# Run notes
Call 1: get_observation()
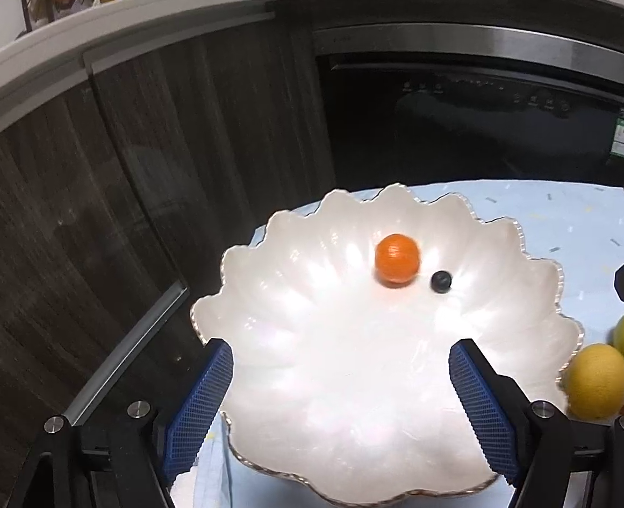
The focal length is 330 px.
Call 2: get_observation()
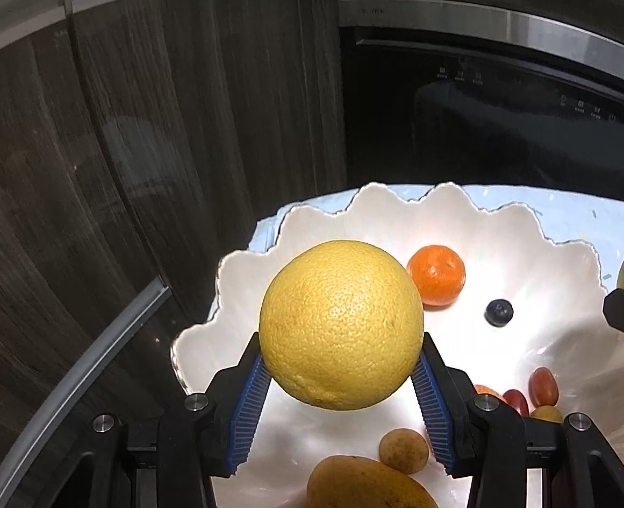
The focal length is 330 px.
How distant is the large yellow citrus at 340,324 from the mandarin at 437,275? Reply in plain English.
In the real scene, the mandarin at 437,275 and the large yellow citrus at 340,324 are separated by 14.7 cm, point to point.
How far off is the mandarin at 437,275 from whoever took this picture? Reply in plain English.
The camera is separated from the mandarin at 437,275 by 21.3 cm.
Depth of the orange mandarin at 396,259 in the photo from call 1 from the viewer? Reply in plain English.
From the look of it, the orange mandarin at 396,259 in the photo from call 1 is 29.0 cm from the camera.
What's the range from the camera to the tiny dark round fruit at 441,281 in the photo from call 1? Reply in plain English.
The estimated depth of the tiny dark round fruit at 441,281 in the photo from call 1 from the camera is 28.4 cm.
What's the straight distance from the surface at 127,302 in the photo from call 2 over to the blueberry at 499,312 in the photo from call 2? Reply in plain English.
The vector from the surface at 127,302 in the photo from call 2 to the blueberry at 499,312 in the photo from call 2 has a length of 37.2 cm.
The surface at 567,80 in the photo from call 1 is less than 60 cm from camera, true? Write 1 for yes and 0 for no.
1
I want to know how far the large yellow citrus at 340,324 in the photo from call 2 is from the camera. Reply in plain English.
The depth of the large yellow citrus at 340,324 in the photo from call 2 is 8.8 cm.
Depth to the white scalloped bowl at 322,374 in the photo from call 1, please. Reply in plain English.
The distance from the camera to the white scalloped bowl at 322,374 in the photo from call 1 is 25.1 cm.
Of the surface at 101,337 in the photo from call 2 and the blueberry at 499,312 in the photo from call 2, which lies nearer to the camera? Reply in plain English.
Depth-wise, of the surface at 101,337 in the photo from call 2 and the blueberry at 499,312 in the photo from call 2, the nearer is the blueberry at 499,312 in the photo from call 2.
